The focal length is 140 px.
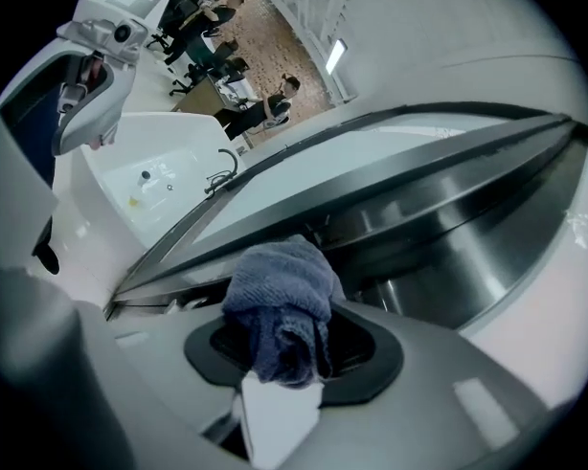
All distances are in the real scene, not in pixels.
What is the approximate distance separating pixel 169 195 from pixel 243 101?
64.27 inches

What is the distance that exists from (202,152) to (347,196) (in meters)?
1.88

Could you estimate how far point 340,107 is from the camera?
185.7 centimetres

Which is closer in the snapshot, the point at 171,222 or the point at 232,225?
the point at 232,225

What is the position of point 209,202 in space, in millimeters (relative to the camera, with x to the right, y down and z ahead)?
(-952, -358, 1459)

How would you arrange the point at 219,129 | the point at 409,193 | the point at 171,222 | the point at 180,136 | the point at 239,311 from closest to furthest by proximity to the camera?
the point at 239,311
the point at 409,193
the point at 171,222
the point at 180,136
the point at 219,129

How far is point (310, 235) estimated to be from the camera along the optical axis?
5.34 inches

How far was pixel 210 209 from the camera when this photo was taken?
142.2 cm

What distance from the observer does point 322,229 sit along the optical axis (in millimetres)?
136

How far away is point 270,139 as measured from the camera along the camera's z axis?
218.9cm

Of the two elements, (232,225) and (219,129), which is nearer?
(232,225)

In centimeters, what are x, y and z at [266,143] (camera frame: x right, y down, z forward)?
(-47.7, -159.5, 221.2)

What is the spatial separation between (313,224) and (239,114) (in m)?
2.37

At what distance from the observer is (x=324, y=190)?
6.35 inches

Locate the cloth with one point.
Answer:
(281, 293)

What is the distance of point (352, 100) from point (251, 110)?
2306 millimetres

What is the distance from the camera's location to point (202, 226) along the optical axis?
3.585 ft

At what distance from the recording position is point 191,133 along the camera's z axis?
1.10 metres
